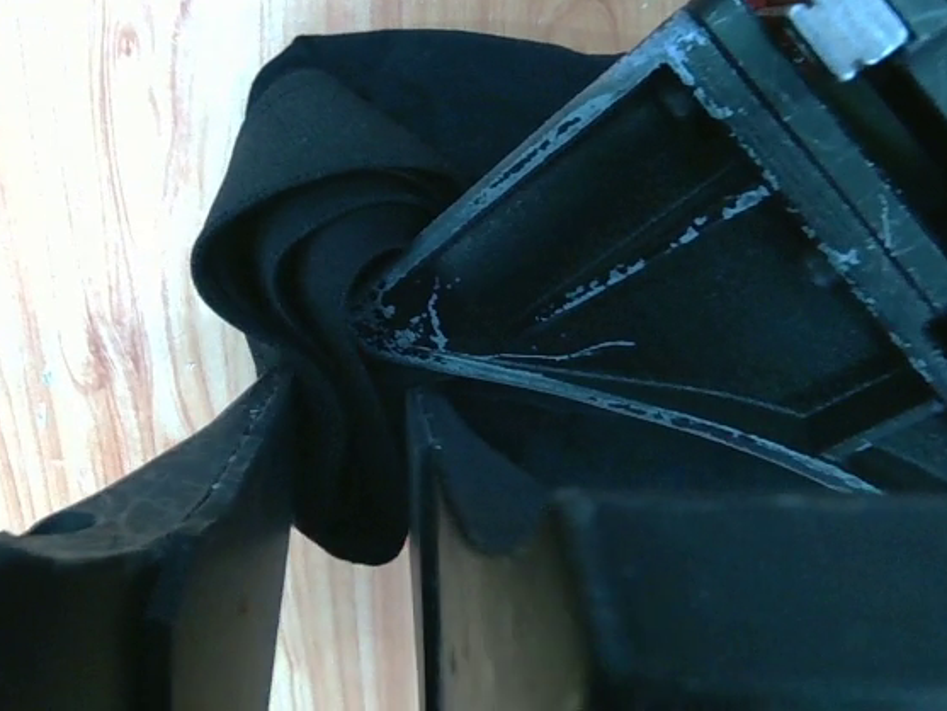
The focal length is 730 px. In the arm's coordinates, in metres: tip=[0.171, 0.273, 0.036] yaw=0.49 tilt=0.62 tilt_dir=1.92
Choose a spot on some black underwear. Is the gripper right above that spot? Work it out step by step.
Black underwear: at (320, 261)
Going straight down, the gripper lands at: (349, 386)
Gap right in the image ≈ -0.005 m
Gap up in the image ≈ 0.029 m
Image right, in the arm's axes = (cos(yaw), sin(yaw)) = (cos(0.49), sin(0.49)) = (0.882, 0.471)
Image up, in the arm's axes = (-sin(yaw), cos(yaw)) = (-0.471, 0.882)
Move = gap right × image right + gap up × image up = -0.005 × (0.882, 0.471) + 0.029 × (-0.471, 0.882) = (-0.018, 0.023) m
Target = tip + move = (0.171, 0.273) + (-0.018, 0.023) = (0.153, 0.296) m
Length of the move = √((-0.018)² + 0.023²) = 0.029 m
Lined up (within 0.02 m)? 0.029 ≥ 0.02, so no
